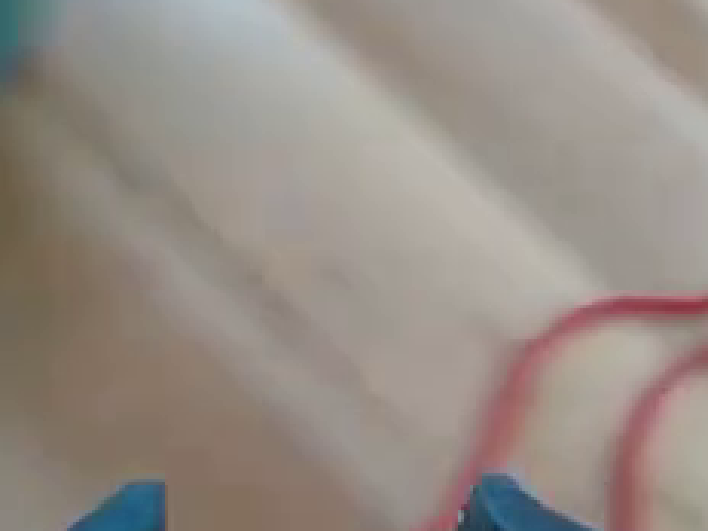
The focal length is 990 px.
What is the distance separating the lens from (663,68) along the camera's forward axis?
7.97 inches

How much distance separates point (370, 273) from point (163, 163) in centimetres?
4.1

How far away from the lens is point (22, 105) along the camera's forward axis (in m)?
0.172

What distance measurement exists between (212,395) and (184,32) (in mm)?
68

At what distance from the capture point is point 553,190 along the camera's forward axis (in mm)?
188

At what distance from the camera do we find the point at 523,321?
17.7 cm

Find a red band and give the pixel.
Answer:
[642,431]

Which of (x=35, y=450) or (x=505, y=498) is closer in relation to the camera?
(x=505, y=498)

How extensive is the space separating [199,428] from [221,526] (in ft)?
0.053

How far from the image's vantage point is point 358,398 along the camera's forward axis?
0.166 meters

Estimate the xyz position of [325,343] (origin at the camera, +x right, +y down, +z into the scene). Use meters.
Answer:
(-0.005, 0.013, 0.168)

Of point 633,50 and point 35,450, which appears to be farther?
point 633,50

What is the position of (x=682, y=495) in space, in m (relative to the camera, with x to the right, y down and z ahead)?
(0.055, 0.039, 0.172)

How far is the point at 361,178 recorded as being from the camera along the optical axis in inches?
7.12

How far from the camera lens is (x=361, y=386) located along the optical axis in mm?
167

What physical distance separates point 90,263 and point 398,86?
66 millimetres

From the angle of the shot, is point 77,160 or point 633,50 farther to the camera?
point 633,50

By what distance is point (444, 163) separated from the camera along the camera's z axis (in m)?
0.185
